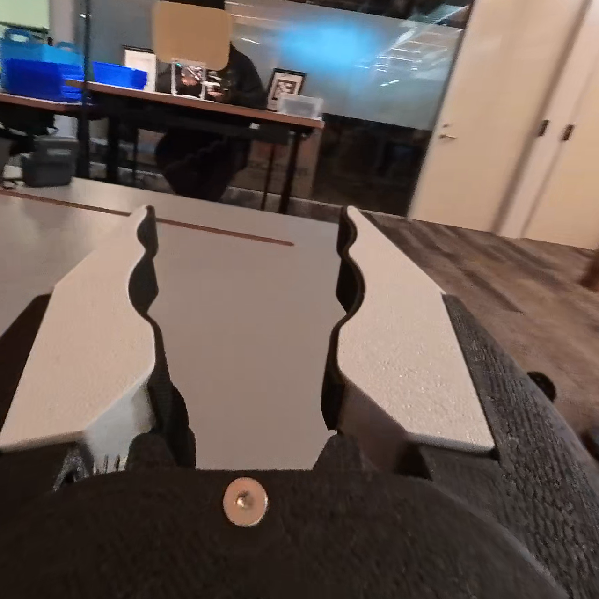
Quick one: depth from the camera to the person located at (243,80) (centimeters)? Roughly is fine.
Estimated at 211 cm.
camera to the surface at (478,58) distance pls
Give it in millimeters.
About 3486 mm.
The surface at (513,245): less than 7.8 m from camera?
Yep.
